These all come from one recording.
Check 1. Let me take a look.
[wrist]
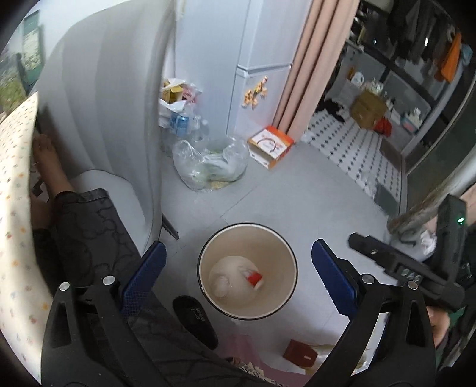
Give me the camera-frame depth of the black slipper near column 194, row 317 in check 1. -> 57.3 cm
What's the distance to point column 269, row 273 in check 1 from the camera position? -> 54.9 cm
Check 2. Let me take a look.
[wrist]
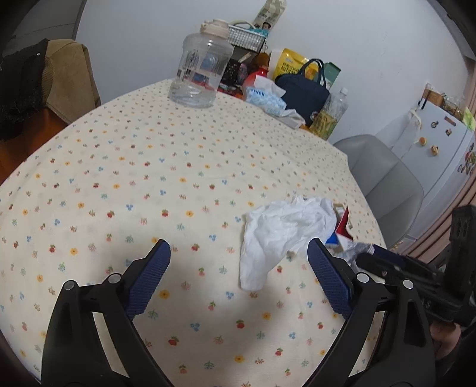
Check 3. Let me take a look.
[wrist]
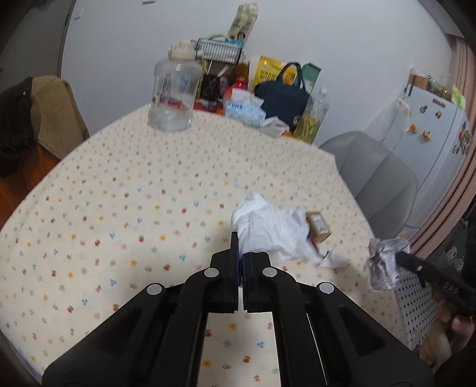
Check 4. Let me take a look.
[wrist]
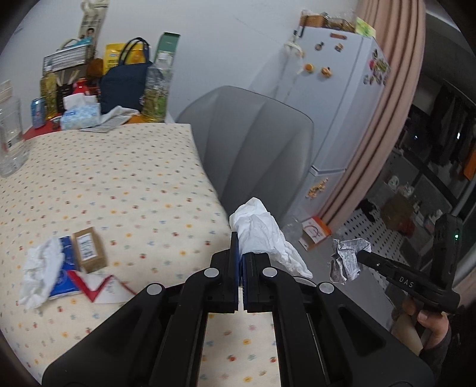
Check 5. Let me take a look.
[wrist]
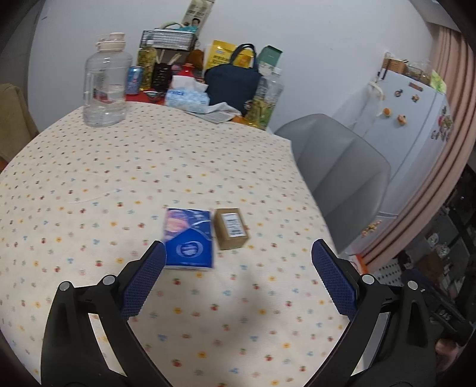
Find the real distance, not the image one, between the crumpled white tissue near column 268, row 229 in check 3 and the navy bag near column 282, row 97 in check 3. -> 66.0 cm
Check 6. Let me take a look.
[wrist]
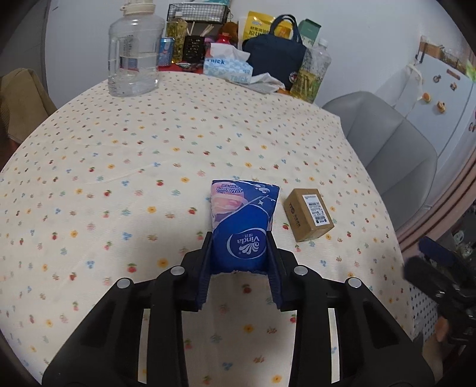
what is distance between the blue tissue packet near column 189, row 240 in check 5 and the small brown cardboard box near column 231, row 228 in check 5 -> 5.1 cm
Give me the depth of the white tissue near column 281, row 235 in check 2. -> 16.8 cm
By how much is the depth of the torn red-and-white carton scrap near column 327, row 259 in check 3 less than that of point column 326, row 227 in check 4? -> 111.9 cm
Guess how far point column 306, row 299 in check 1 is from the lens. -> 73.8 cm
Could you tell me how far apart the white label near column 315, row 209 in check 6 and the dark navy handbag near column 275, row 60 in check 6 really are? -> 55.7 cm
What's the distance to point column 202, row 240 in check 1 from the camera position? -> 83.0 cm
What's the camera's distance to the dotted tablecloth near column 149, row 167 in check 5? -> 28.1 cm
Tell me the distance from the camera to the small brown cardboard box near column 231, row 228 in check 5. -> 20.9 cm
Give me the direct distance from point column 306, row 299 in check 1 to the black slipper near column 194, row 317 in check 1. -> 53.2 cm
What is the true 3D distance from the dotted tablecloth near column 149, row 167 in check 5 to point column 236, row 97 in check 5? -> 47.1 cm
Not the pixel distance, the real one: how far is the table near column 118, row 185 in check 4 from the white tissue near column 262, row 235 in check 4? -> 27.5 cm
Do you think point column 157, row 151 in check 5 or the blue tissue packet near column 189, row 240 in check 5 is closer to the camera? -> The blue tissue packet near column 189, row 240 in check 5
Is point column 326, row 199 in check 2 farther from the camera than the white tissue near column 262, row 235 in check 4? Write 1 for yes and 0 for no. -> 1
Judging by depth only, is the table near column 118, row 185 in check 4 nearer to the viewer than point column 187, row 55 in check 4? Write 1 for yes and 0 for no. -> 1
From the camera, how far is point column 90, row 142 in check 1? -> 37.3 cm
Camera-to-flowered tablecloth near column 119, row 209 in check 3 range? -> 20.5 cm
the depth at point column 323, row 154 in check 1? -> 132.4 cm
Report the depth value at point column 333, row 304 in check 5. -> 19.1 cm
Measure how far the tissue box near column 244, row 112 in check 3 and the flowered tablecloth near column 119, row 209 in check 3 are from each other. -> 49.5 cm
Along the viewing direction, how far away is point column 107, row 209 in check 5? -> 19.2 cm
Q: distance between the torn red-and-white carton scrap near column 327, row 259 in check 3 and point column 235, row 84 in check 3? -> 66.0 cm
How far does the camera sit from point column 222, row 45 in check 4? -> 77.1 cm
